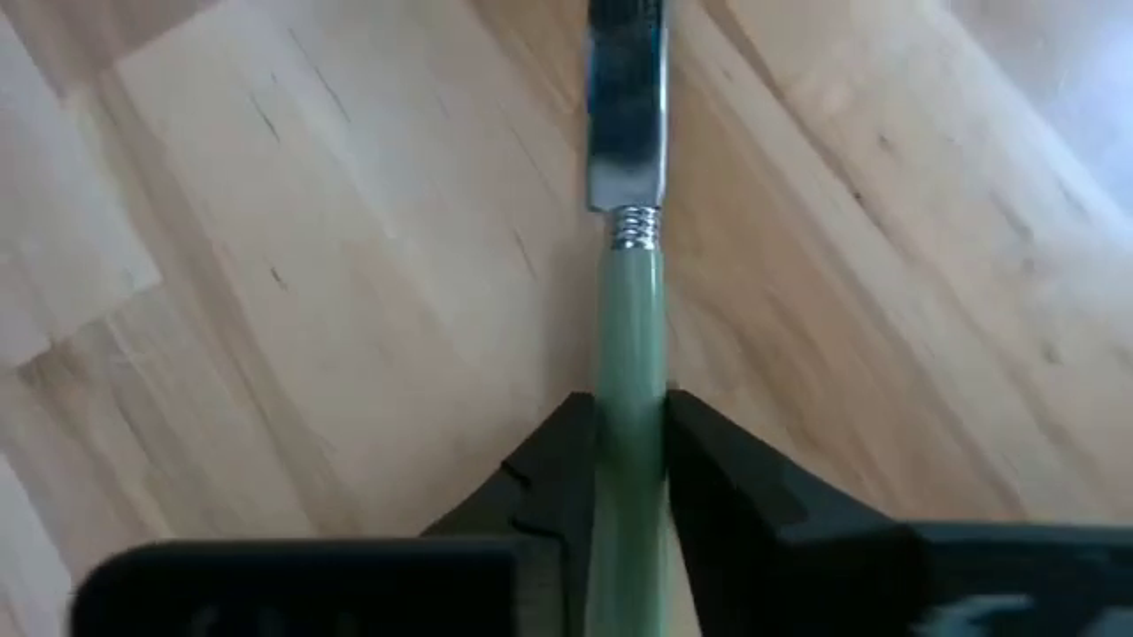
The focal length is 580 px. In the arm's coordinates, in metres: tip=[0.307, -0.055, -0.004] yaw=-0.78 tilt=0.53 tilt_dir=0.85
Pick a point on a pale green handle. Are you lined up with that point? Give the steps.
Pale green handle: pixel (627, 565)
Spot straight below the gripper: (632, 418)
Error right in the picture ≈ -0.002 m
Error up in the picture ≈ -0.025 m
Picture right, in the arm's axes = (cos(yaw), sin(yaw)) = (cos(-0.78), sin(-0.78)) = (0.711, -0.703)
Picture up, in the arm's axes = (-sin(yaw), cos(yaw)) = (0.703, 0.711)
Move = error right × picture right + error up × picture up = -0.002 × (0.711, -0.703) + (-0.025) × (0.703, 0.711) = (-0.019, -0.016) m
Target = tip + move = (0.307, -0.055) + (-0.019, -0.016) = (0.288, -0.071) m
Distance to move = √((-0.019)² + (-0.016)²) = 0.025 m
Lined up (within 0.02 m)? 0.025 ≥ 0.02, so no
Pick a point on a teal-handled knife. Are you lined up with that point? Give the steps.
Teal-handled knife: pixel (627, 91)
Spot straight below the gripper: (632, 418)
Error right in the picture ≈ -0.001 m
Error up in the picture ≈ 0.065 m
Picture right, in the arm's axes = (cos(yaw), sin(yaw)) = (cos(-0.78), sin(-0.78)) = (0.711, -0.703)
Picture up, in the arm's axes = (-sin(yaw), cos(yaw)) = (0.703, 0.711)
Move = error right × picture right + error up × picture up = -0.001 × (0.711, -0.703) + 0.065 × (0.703, 0.711) = (0.045, 0.047) m
Target = tip + move = (0.307, -0.055) + (0.045, 0.047) = (0.352, -0.008) m
Distance to move = √(0.045² + 0.047²) = 0.065 m
Lined up (within 0.02 m)? 0.065 ≥ 0.02, so no
